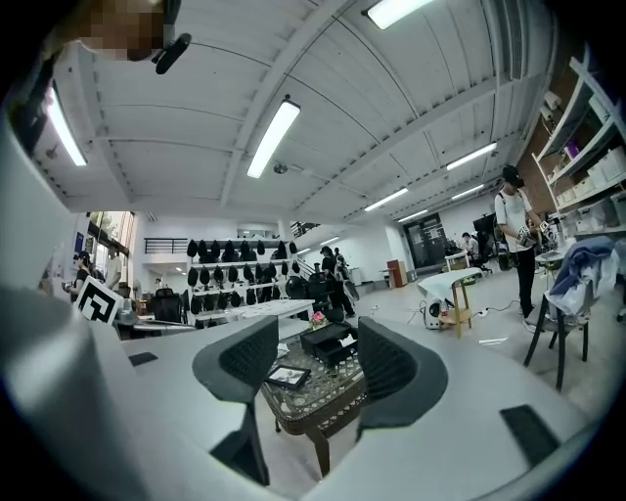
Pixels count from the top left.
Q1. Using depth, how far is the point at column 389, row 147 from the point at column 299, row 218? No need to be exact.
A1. Estimated: 9 ft.

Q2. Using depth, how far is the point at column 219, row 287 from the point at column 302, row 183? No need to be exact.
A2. Estimated: 8 ft.

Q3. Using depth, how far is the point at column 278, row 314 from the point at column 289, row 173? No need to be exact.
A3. Estimated: 8 ft.

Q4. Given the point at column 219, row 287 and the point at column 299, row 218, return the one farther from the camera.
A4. I think the point at column 299, row 218.

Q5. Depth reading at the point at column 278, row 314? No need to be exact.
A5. Maybe 4 ft.

